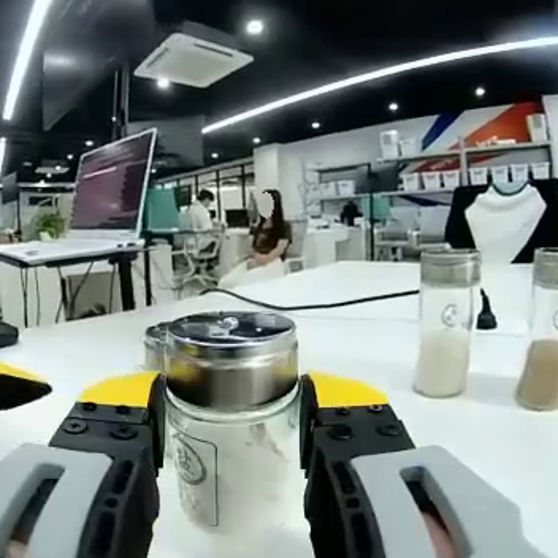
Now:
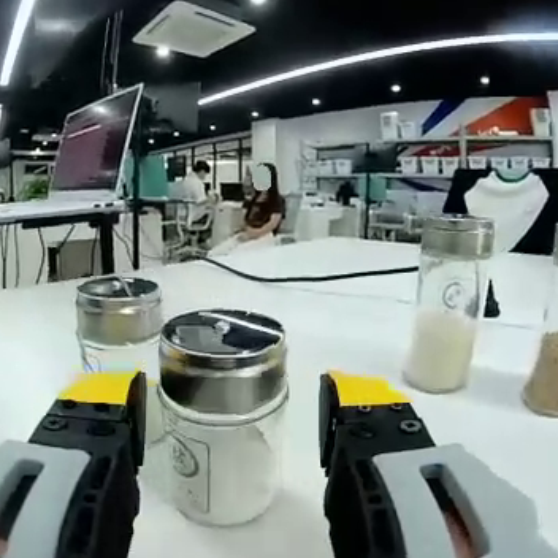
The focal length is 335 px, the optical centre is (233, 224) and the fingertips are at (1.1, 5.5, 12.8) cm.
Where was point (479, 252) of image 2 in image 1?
[470, 281]
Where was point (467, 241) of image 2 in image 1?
[458, 273]
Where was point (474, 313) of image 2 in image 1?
[469, 328]
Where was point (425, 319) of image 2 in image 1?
[427, 337]
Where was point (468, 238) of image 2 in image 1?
[459, 271]
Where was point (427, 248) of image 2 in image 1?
[425, 278]
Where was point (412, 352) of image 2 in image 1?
[418, 365]
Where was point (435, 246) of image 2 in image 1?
[431, 278]
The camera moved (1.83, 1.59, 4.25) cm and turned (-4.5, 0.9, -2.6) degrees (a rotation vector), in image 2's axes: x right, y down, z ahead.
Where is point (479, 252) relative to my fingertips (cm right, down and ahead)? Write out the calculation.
In image 1: (470, 281)
Lens distortion: too large to triangulate
Depth by eye ≈ 16.8 cm
Right of the camera ≈ 15.4 cm
Down from the camera ≈ 1.7 cm
Offset = (right, down, depth) - fingertips = (15.4, 1.7, 16.8) - (1.1, 5.5, 12.8) = (14.3, -3.8, 4.0) cm
Is that point where the fingertips would close? no
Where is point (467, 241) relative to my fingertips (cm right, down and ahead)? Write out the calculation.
In image 1: (458, 273)
Lens distortion: too large to triangulate
Depth by eye ≈ 17.0 cm
Right of the camera ≈ 14.4 cm
Down from the camera ≈ 1.0 cm
Offset = (right, down, depth) - fingertips = (14.4, 1.0, 17.0) - (1.1, 5.5, 12.8) = (13.3, -4.5, 4.2) cm
Is that point where the fingertips would close? no
